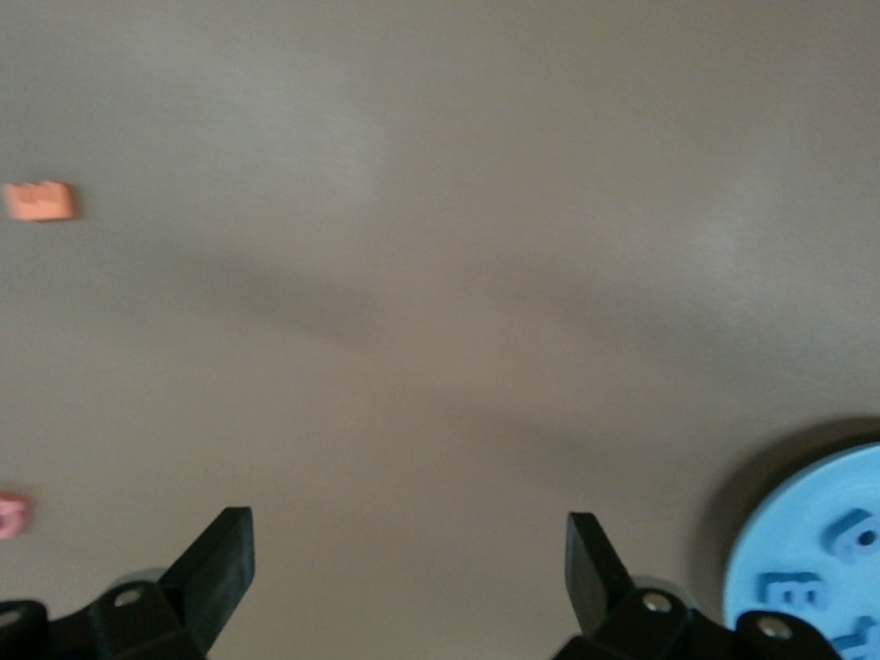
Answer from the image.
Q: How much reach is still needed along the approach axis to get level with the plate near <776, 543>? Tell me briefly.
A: Roughly 15.8cm.
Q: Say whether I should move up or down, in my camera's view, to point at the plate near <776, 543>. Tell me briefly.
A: Down, toward the plate near <776, 543>.
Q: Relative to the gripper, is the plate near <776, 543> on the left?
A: no
